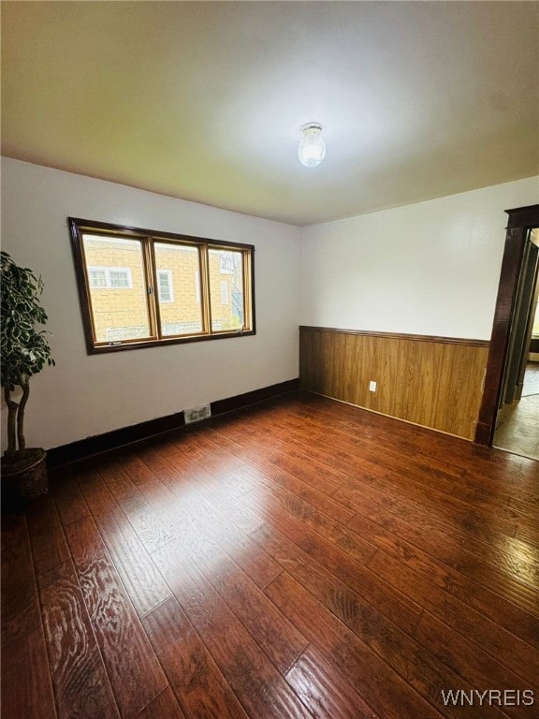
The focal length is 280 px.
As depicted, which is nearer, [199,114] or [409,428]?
[199,114]

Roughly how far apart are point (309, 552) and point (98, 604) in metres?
1.06

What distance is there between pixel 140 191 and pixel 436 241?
9.38 ft

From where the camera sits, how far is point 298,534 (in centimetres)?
170

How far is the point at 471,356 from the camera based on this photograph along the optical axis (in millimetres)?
2715

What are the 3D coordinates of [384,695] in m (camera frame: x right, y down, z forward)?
(0.41, 1.20, 1.01)

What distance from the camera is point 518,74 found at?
1.22 m

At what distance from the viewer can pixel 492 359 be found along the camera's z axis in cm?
257

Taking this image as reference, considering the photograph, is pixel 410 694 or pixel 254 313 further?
pixel 254 313

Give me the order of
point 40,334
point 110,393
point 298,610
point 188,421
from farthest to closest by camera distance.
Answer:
point 188,421, point 110,393, point 40,334, point 298,610

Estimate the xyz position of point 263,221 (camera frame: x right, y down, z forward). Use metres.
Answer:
(-0.08, -1.75, 3.57)

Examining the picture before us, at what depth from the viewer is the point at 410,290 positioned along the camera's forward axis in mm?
3043

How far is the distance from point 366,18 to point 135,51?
0.88 meters

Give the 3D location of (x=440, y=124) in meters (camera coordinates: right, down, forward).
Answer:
(0.95, -1.31, 1.57)

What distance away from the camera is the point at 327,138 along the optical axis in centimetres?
170

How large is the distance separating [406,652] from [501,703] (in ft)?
0.99

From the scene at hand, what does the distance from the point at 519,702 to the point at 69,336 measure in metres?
3.21

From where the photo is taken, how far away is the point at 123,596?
1.37 meters

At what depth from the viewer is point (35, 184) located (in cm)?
207

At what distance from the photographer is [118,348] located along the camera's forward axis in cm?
260

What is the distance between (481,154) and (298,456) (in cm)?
261

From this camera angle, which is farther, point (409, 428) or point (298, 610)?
point (409, 428)

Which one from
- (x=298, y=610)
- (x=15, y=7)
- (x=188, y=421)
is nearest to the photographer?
(x=15, y=7)
